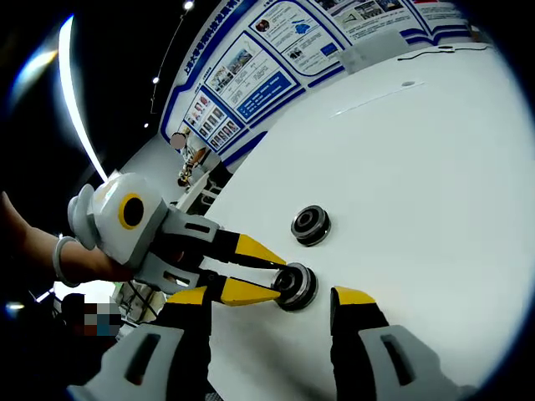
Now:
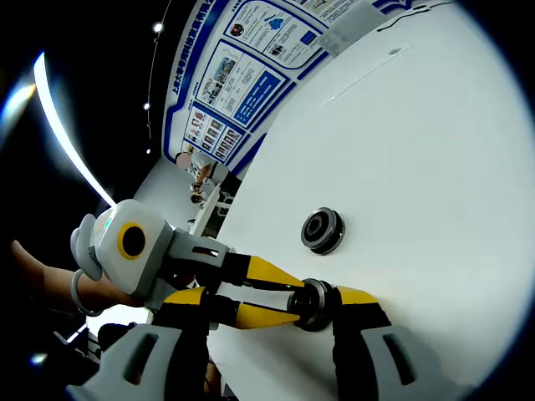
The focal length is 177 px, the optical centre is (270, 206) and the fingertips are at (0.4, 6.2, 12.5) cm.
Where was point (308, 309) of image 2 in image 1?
[290, 290]
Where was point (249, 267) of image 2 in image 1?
[238, 244]
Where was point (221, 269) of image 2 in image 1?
[211, 244]
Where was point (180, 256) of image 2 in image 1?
[173, 231]
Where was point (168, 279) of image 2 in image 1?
[158, 253]
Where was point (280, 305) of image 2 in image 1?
[263, 281]
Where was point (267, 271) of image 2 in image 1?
[254, 249]
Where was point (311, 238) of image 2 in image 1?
[300, 229]
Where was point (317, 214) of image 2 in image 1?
[309, 210]
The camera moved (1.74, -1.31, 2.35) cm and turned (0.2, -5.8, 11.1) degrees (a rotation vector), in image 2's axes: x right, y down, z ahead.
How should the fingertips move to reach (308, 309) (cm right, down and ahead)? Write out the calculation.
Match in image 1: (290, 290)
Lens distortion: too large to triangulate
Estimated depth ≈ 11.2 cm
Right of the camera ≈ 2.8 cm
Down from the camera ≈ 7.6 cm
From the fingertips = (right, down, depth) − fingertips = (2.8, 7.6, 11.2) − (0.4, 6.2, 12.5) = (2.4, 1.4, -1.3) cm
Between the fingers? maybe
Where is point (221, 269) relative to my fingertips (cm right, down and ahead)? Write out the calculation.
Match in image 1: (211, 244)
Lens distortion: too large to triangulate
Estimated depth ≈ 13.3 cm
Right of the camera ≈ -4.0 cm
Down from the camera ≈ 5.1 cm
From the fingertips = (right, down, depth) − fingertips = (-4.0, 5.1, 13.3) − (0.4, 6.2, 12.5) = (-4.4, -1.1, 0.8) cm
Between the fingers? maybe
